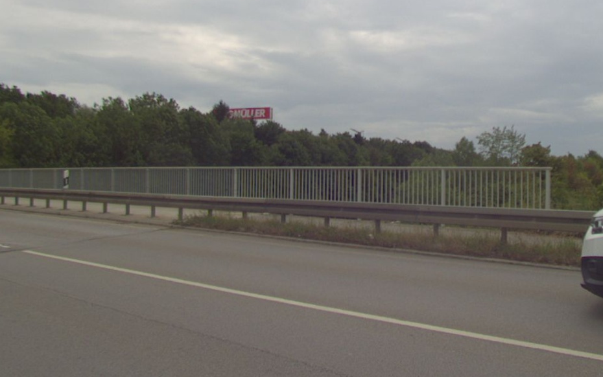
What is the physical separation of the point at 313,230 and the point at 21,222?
8.64 metres

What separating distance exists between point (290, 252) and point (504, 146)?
115ft

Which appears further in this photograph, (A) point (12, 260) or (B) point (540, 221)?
(A) point (12, 260)

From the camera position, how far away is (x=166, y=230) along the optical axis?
1480cm

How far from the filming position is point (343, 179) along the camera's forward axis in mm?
16416

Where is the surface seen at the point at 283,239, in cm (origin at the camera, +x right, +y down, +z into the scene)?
(-33, 95, 1273)

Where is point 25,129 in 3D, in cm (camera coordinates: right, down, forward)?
(-2908, -614, 7152)

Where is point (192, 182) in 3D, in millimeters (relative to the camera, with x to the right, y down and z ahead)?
(-3424, -198, 21238)

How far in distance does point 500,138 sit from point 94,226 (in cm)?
3360

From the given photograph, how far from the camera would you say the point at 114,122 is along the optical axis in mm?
75774

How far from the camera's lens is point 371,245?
36.7ft

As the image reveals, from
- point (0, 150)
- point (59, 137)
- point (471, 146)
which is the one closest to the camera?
point (471, 146)

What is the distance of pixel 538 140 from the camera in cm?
5016

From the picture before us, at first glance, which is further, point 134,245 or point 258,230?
point 258,230

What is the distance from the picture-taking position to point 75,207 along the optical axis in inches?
871

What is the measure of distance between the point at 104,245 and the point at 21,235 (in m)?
2.98

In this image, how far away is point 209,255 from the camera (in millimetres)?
10705

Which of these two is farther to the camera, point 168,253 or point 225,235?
point 225,235

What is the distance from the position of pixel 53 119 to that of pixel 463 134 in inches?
1707

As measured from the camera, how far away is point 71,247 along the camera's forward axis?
40.3ft

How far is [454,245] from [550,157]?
4254 cm

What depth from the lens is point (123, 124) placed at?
76.4m

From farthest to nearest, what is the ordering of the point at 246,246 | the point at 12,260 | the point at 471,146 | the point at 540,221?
1. the point at 471,146
2. the point at 246,246
3. the point at 12,260
4. the point at 540,221
